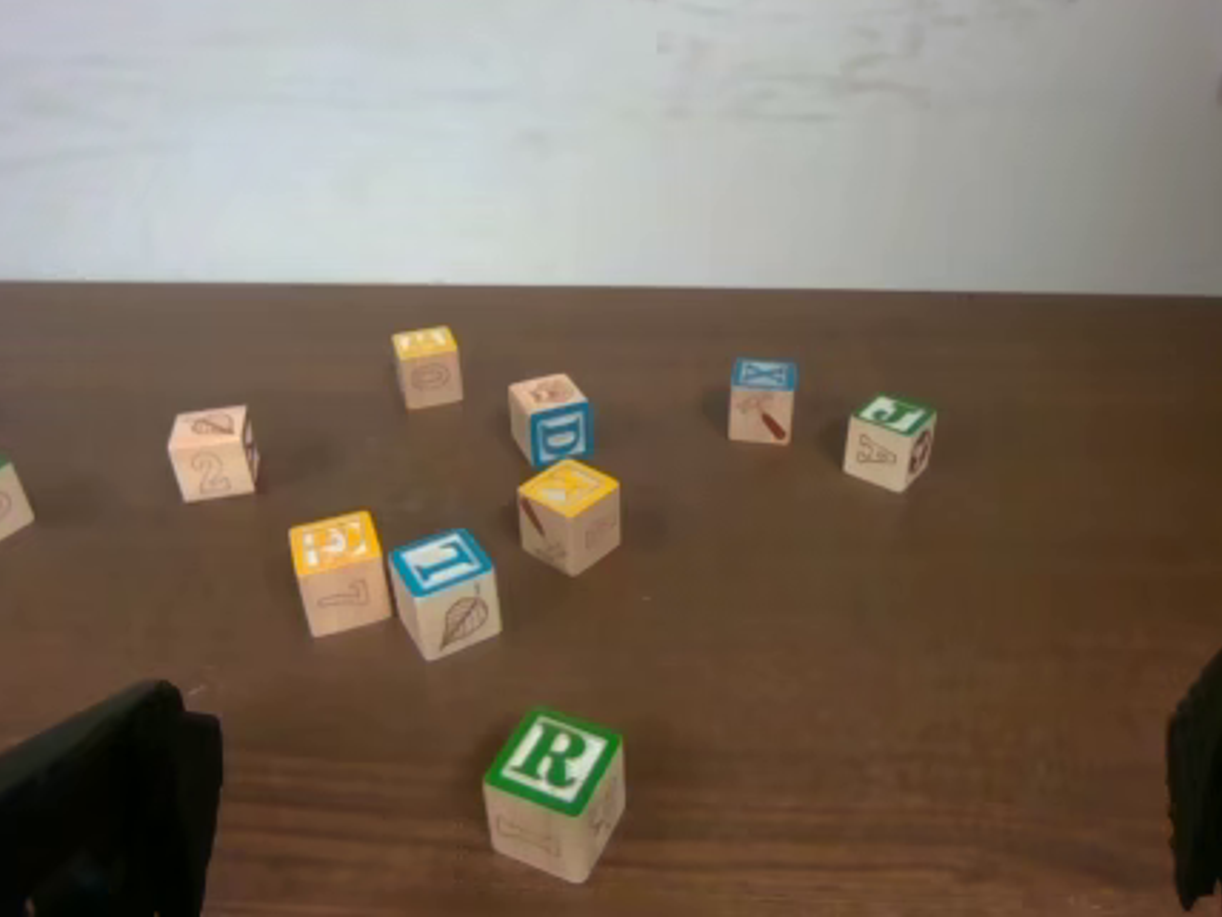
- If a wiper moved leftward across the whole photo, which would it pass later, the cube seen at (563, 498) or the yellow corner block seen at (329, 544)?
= the yellow corner block
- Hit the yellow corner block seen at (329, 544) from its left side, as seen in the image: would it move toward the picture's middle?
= yes
